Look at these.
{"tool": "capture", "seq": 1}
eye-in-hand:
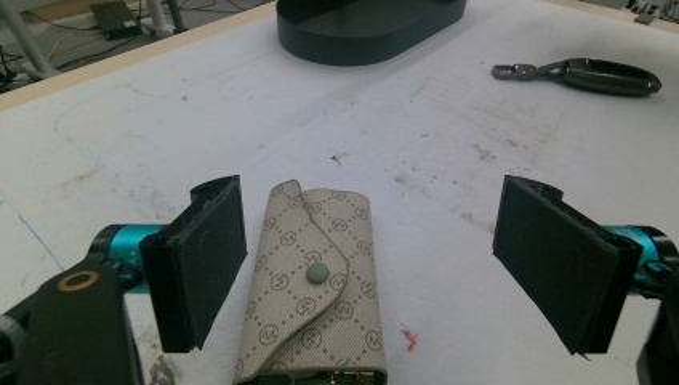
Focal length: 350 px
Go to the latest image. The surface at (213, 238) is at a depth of 86 mm.
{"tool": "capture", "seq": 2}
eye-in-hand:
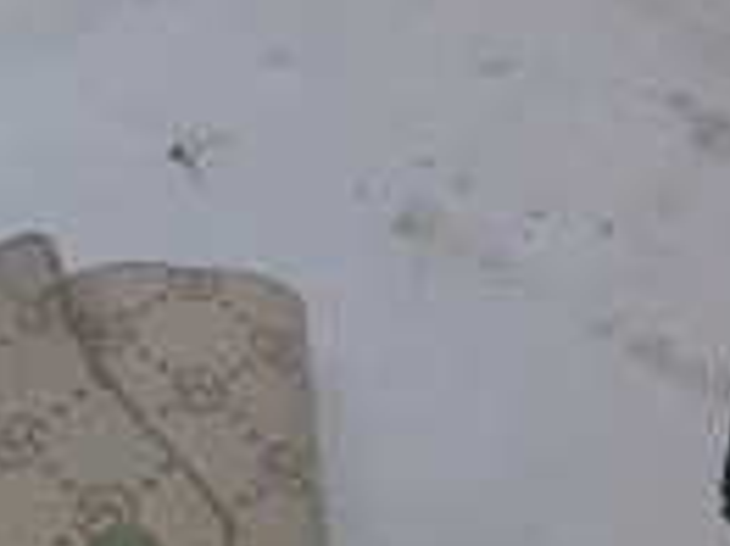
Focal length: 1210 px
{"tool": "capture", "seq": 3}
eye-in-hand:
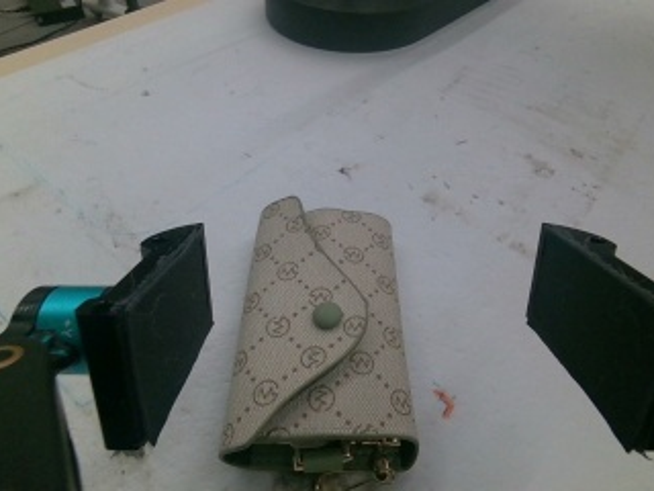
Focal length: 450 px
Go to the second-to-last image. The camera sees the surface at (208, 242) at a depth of 238 mm.
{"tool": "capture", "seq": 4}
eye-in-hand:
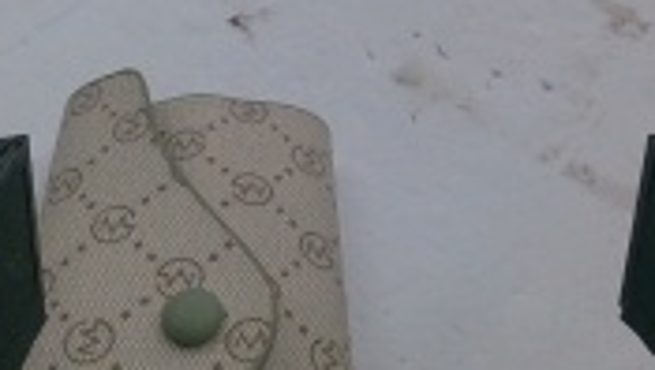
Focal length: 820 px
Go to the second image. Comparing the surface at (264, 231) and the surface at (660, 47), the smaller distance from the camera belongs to the surface at (264, 231).
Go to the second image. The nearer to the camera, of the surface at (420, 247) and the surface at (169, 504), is the surface at (169, 504).
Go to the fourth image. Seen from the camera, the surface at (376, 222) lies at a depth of 192 mm.
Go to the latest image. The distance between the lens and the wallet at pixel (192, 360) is 129 mm.
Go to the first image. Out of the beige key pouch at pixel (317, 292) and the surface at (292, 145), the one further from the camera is the surface at (292, 145).
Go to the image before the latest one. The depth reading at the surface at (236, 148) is 266 mm.
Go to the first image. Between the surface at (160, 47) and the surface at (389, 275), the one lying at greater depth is the surface at (160, 47).
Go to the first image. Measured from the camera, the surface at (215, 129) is 281 mm away.
